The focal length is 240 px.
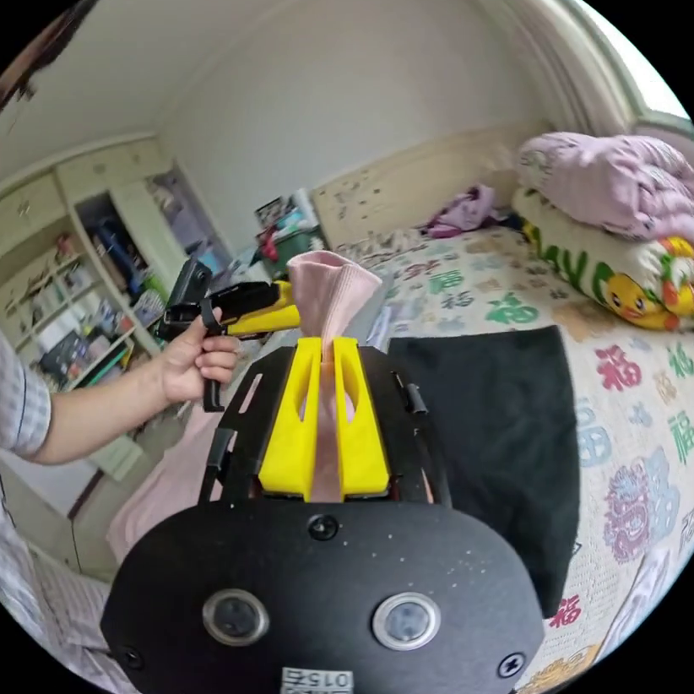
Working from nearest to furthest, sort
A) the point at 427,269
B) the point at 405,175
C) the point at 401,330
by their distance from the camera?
1. the point at 401,330
2. the point at 427,269
3. the point at 405,175

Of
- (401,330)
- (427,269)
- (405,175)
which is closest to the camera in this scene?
(401,330)

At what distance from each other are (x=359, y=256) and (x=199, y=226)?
73.76 inches

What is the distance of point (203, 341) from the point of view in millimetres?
230

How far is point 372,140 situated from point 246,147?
1.085 metres

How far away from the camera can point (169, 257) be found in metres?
1.720

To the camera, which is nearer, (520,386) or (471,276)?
(520,386)

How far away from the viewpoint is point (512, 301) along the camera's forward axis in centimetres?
60.3

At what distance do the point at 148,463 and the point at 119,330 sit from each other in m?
1.128

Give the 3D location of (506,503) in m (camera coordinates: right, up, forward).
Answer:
(0.152, -0.143, 0.164)

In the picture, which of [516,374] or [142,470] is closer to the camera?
[516,374]

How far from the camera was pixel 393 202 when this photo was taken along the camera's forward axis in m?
1.464

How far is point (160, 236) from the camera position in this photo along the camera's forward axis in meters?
1.631

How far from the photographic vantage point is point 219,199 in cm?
179.9

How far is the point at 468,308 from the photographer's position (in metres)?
0.669

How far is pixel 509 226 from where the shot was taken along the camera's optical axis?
1.051m

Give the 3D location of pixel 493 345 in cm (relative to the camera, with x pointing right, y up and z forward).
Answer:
(20.0, 0.1, 29.1)

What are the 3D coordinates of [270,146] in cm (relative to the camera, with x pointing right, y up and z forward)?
(-58.1, 163.4, 144.0)

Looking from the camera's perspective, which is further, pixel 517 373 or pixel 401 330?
pixel 401 330

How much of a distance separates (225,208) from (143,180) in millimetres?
944

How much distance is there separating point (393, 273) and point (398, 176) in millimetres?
852

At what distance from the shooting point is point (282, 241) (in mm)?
1616

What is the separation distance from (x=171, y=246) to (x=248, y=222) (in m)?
0.795
